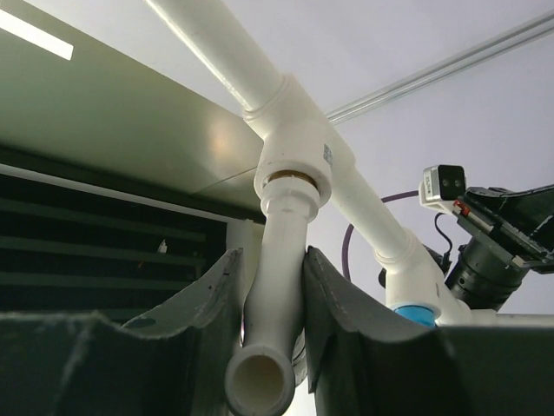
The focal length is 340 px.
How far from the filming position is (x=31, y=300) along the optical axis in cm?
139.3

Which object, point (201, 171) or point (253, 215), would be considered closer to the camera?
point (201, 171)

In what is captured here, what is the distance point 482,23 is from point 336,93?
33.0 centimetres

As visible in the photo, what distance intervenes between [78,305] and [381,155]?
144.2 centimetres

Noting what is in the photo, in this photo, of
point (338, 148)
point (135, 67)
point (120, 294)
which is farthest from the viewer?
point (120, 294)

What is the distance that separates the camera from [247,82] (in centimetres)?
15.9

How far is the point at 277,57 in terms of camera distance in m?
0.738

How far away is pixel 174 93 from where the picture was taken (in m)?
1.057

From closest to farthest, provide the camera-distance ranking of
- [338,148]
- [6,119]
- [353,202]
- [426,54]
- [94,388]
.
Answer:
[94,388] < [338,148] < [353,202] < [426,54] < [6,119]

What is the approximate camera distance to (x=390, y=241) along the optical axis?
0.778 ft

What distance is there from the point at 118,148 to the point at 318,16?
3.380ft

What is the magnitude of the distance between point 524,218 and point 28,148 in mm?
1629

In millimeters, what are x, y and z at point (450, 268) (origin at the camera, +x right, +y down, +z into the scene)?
(199, 70, 386)

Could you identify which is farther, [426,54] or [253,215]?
[253,215]

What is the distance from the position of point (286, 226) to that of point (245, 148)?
1.281 meters

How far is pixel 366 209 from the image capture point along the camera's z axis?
215mm

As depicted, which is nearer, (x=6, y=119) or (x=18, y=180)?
(x=6, y=119)

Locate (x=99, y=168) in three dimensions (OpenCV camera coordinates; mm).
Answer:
(-799, -180, 1519)

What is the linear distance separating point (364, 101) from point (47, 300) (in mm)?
1485

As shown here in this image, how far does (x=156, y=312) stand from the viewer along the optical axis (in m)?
0.077

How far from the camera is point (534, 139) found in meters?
0.635

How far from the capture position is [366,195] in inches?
8.34

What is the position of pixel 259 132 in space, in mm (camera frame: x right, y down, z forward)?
(-9, -39, 176)
